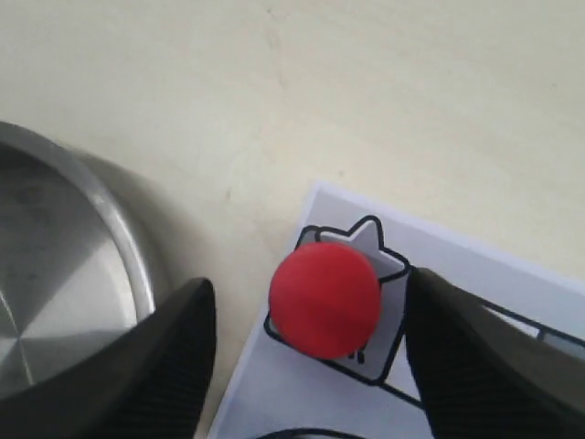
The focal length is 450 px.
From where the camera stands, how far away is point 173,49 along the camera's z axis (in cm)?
21.6

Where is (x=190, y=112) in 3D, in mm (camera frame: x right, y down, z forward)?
(-47, -41, 211)

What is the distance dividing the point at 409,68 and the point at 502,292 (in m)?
0.100

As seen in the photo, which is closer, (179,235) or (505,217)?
(505,217)

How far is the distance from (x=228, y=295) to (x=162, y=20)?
13.5 centimetres

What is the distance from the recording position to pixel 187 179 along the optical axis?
207 millimetres

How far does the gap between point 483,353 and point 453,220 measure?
116 millimetres

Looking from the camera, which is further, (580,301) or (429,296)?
(580,301)

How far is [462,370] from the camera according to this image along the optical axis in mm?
80

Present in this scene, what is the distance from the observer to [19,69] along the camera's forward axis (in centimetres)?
23.0

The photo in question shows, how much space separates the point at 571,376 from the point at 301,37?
176 millimetres

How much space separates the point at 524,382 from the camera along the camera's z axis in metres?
0.064

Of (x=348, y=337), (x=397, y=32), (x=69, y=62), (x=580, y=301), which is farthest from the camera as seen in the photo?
(x=69, y=62)

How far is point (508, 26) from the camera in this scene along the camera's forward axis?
0.191 m

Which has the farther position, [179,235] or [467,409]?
[179,235]

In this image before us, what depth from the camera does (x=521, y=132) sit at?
0.185 metres

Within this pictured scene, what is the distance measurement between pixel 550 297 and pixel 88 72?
22.8 centimetres

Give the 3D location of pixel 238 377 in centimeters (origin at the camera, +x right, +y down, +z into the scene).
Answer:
(-2.3, 7.5, 19.2)

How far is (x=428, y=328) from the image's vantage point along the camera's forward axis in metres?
0.097

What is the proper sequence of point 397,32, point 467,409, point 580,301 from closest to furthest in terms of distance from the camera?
point 467,409
point 580,301
point 397,32

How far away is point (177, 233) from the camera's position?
205 millimetres

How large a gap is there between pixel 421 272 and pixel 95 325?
0.514ft

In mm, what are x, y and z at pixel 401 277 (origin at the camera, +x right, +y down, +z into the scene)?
(45, 31, 185)
